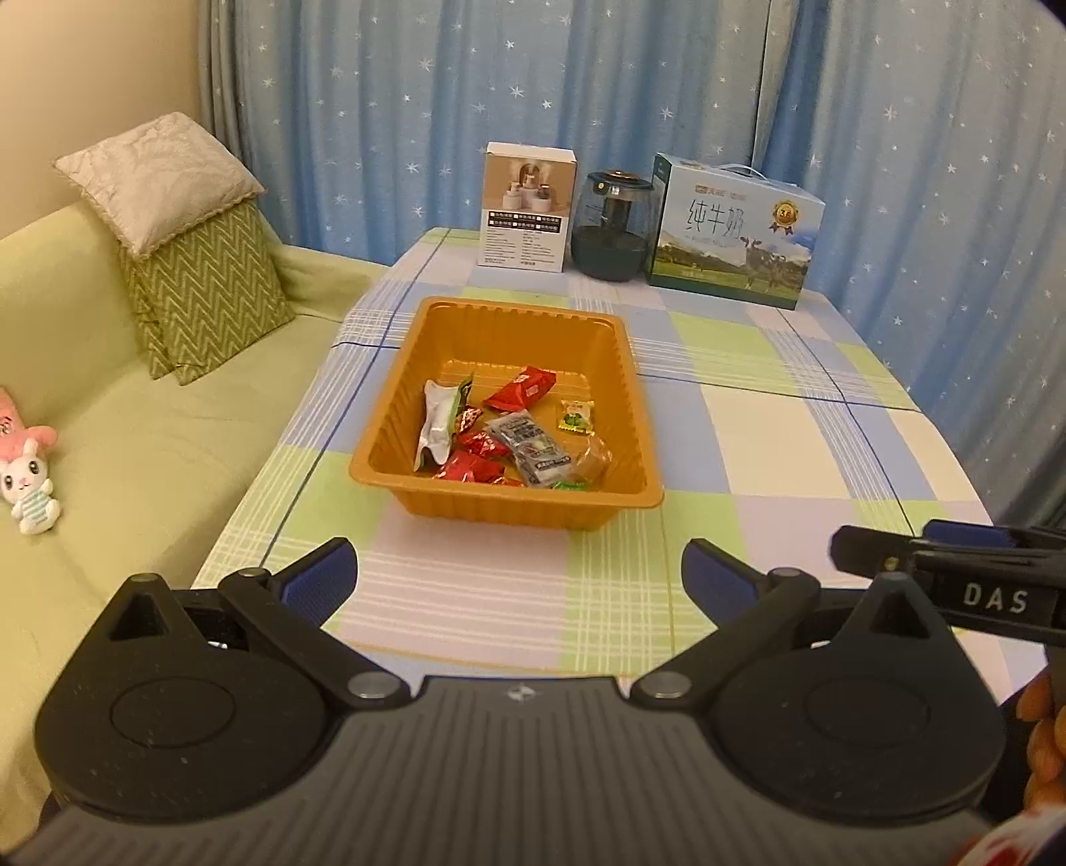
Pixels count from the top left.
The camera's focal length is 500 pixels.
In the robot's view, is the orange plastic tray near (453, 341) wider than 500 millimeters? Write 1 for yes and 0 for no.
0

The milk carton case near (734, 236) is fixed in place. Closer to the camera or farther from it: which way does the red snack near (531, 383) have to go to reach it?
farther

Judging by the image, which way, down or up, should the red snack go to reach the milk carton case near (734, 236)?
up

